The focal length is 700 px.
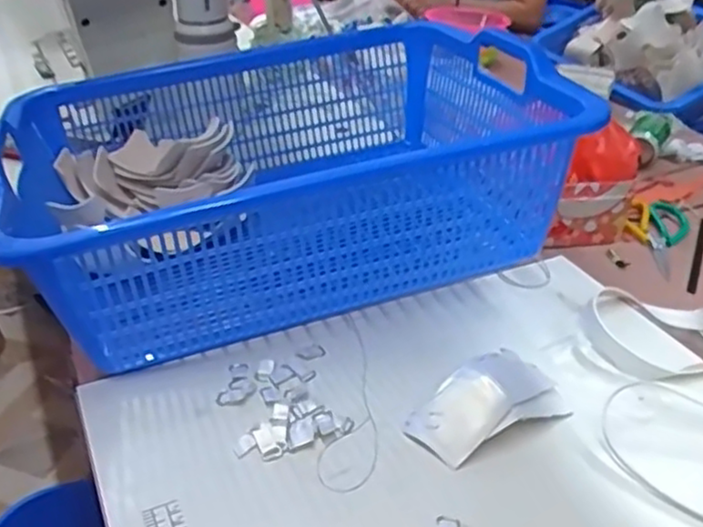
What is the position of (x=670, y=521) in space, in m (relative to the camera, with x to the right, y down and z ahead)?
(0.232, 0.187, 0.514)

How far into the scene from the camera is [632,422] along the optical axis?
58.5cm

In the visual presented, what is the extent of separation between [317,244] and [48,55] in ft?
2.93

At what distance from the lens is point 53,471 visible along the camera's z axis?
1.44 m

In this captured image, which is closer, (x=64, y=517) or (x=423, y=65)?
(x=423, y=65)

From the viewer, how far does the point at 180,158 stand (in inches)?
28.92

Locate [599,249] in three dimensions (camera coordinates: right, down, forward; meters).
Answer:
(0.344, -0.019, 0.972)

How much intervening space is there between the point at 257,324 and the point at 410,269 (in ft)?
0.48

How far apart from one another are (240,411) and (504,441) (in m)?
0.22

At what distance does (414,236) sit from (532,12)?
50.88 inches

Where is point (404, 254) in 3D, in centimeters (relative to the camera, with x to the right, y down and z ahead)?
(4.8, -0.8, 62.8)

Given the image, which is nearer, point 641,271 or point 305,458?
point 305,458

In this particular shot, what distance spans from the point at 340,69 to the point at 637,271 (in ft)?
1.58

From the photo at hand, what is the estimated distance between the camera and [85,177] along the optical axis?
2.624 feet

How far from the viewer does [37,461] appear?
4.721 feet

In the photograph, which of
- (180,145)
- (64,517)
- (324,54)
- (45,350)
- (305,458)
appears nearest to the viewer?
(305,458)

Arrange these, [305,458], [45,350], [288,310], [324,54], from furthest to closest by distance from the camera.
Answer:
[45,350]
[324,54]
[288,310]
[305,458]

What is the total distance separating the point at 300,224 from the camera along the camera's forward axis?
0.57 meters

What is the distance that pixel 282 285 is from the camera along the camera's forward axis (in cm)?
60.0

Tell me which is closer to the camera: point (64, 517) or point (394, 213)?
point (394, 213)

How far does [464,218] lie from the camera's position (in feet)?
2.05

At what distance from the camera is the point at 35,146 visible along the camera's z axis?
2.420 feet

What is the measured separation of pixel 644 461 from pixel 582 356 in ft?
0.40
